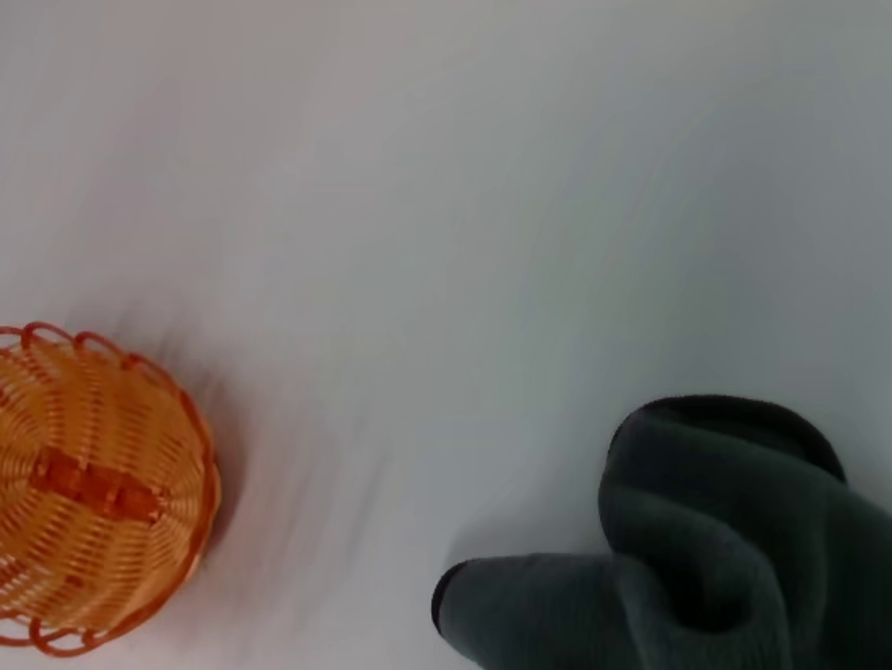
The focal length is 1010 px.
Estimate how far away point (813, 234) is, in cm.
36.5
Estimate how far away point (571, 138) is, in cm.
39.0
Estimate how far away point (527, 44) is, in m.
0.400
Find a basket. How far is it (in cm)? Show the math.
Position in the image: (109, 479)
Edge pixels: (109, 343), (109, 639)
Apparent span = 639 − 343 = 296 px
Actual span ≈ 11.9 cm
Distance = focal length × actual span ÷ apparent span = 1010 × 11.9 ÷ 296 = 40.6 cm
